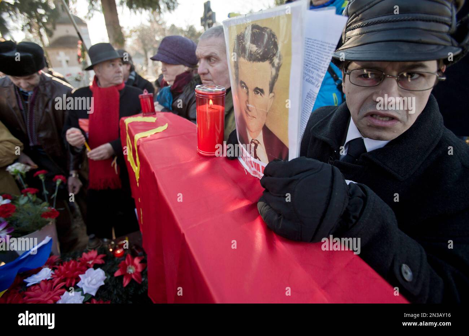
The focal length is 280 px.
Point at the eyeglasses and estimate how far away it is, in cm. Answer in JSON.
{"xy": [401, 79], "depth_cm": 43.3}
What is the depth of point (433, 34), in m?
0.39
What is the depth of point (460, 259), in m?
0.38
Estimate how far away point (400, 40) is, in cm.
39.1
